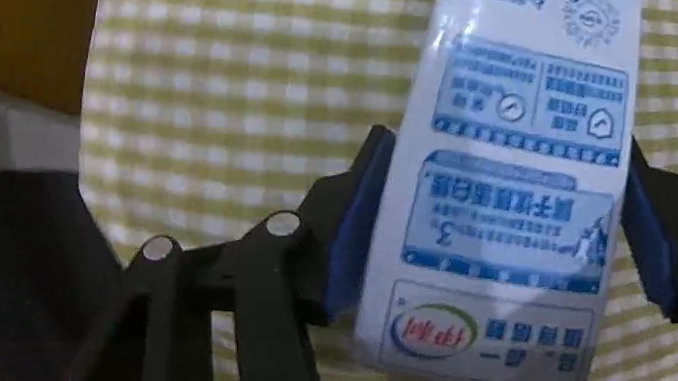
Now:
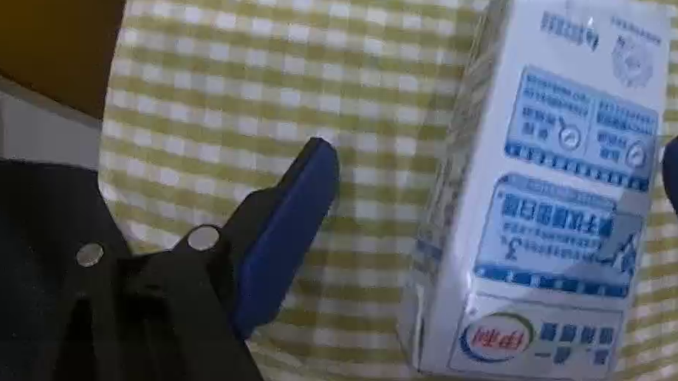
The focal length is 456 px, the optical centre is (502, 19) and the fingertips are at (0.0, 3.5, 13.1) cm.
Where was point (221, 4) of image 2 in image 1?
[185, 0]
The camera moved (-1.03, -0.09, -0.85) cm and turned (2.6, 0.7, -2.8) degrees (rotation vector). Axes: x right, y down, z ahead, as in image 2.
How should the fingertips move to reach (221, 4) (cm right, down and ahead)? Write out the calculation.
Same point in image 1: (185, 0)
Lens distortion: too large to triangulate
Depth by eye ~ 12.4 cm
Right of the camera ~ -8.9 cm
Down from the camera ~ -0.5 cm
From the fingertips = (right, down, depth) - fingertips = (-8.9, -0.5, 12.4) - (0.0, 3.5, 13.1) = (-8.9, -4.0, -0.7) cm
Between the fingers? no
